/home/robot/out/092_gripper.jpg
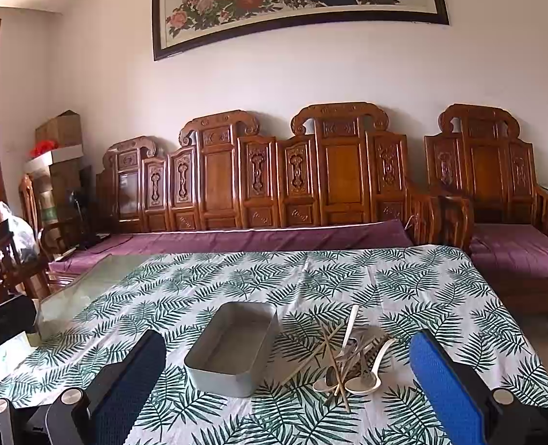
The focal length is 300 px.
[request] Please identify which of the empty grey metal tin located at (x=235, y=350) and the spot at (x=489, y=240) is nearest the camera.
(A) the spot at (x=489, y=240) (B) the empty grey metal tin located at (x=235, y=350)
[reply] (B)
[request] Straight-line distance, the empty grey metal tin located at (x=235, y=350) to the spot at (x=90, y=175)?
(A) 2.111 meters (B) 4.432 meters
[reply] (A)
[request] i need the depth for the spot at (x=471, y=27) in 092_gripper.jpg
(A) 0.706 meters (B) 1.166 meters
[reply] (B)
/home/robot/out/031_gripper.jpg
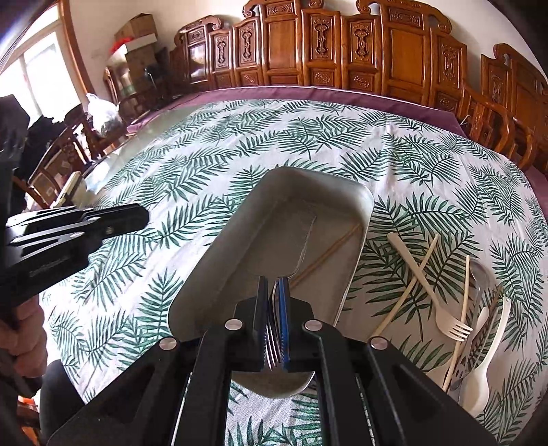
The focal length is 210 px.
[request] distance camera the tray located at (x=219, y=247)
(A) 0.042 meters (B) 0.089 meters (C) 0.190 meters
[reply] (C)
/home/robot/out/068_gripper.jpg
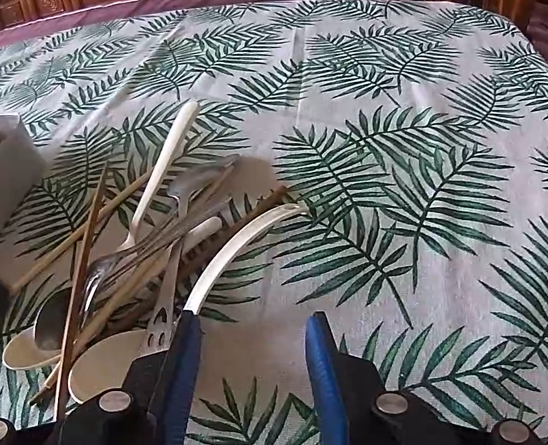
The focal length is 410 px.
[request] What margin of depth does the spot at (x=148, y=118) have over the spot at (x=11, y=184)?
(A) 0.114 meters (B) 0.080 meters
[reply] (B)
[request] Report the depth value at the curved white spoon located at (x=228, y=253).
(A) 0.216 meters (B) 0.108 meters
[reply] (A)
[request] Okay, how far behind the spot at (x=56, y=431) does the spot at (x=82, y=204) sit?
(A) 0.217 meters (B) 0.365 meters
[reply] (A)
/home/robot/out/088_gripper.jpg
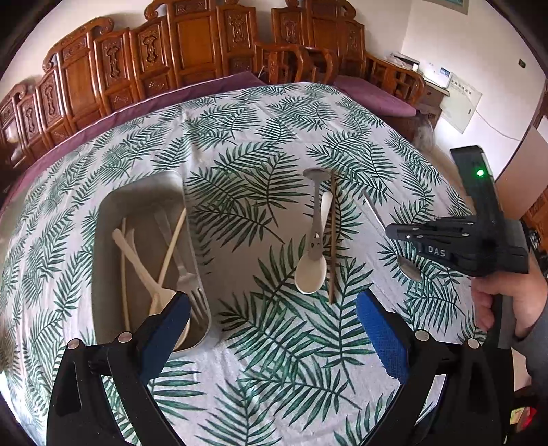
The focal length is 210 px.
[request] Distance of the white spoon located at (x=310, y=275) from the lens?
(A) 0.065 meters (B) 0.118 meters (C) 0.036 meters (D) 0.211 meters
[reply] (D)
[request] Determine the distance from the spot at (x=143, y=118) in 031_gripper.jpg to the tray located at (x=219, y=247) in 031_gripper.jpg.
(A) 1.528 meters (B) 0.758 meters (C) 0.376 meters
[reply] (A)
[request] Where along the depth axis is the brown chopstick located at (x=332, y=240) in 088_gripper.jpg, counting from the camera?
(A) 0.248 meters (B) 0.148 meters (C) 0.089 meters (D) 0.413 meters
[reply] (A)
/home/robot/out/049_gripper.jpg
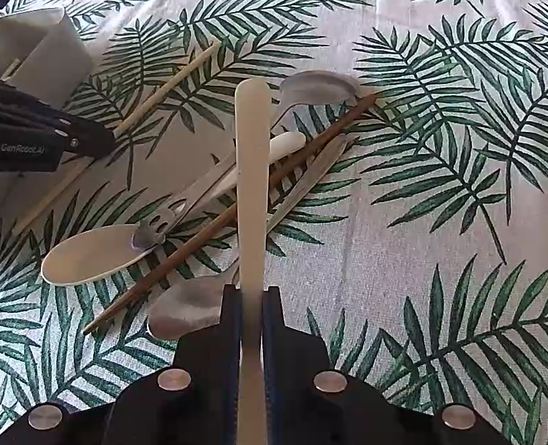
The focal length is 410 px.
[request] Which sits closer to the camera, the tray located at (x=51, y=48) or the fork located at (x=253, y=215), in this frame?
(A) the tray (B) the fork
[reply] (B)
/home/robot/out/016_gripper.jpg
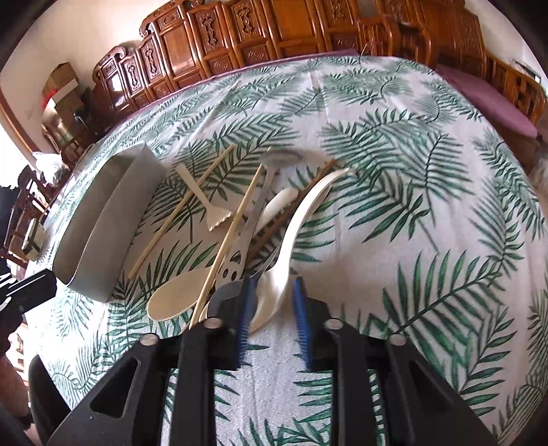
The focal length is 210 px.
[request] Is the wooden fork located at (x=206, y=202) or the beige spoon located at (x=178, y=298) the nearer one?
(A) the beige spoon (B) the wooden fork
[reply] (A)
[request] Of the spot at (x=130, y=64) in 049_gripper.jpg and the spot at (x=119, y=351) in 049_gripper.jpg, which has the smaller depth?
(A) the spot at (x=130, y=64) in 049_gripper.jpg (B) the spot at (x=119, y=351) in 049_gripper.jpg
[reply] (B)
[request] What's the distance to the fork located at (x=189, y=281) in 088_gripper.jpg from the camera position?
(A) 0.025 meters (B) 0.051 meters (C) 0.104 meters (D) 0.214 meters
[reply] (D)
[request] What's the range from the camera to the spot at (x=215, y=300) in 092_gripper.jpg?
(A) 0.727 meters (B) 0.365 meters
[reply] (A)
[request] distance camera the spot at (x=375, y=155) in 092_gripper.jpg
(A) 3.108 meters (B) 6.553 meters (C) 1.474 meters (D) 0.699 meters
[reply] (C)
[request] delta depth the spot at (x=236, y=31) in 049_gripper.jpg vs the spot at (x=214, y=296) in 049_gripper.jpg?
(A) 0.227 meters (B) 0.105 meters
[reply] (B)
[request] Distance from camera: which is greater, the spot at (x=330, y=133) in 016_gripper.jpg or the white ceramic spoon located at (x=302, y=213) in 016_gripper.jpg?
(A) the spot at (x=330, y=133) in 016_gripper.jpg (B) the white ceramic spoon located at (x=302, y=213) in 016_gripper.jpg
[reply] (A)
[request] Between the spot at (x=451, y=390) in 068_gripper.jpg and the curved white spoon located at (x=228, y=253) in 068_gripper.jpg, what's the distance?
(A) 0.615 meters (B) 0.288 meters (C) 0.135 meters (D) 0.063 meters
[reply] (C)
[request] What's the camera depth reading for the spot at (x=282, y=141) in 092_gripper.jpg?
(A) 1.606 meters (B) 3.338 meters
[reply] (A)
